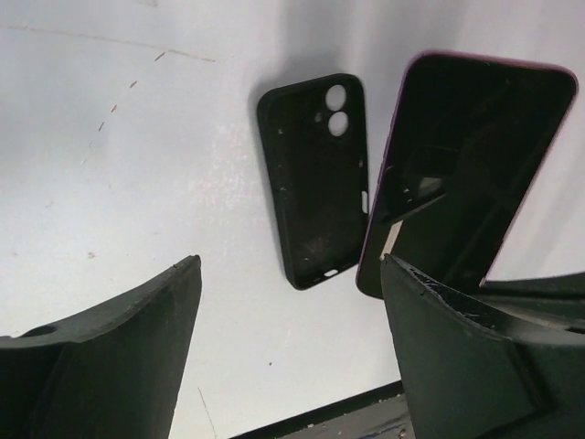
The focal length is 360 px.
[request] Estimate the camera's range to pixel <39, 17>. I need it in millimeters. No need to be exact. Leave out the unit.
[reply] 151
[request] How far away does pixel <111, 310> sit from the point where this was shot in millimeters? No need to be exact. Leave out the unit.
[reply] 89
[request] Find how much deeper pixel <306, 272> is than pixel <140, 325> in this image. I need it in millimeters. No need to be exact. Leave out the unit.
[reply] 189
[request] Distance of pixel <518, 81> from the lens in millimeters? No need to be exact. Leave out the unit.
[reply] 161
